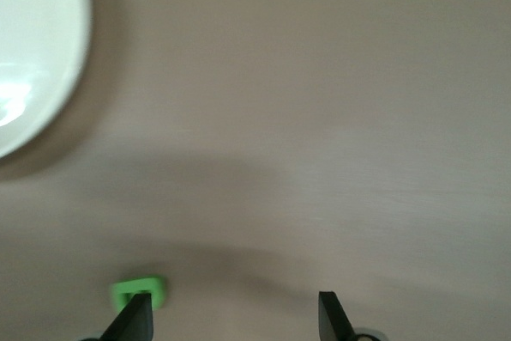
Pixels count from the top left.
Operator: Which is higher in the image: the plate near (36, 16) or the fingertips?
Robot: the plate near (36, 16)
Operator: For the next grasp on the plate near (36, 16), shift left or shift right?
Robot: left
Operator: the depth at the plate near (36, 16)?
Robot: around 21.4 cm
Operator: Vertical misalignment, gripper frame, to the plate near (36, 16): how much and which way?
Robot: 16.0 cm up
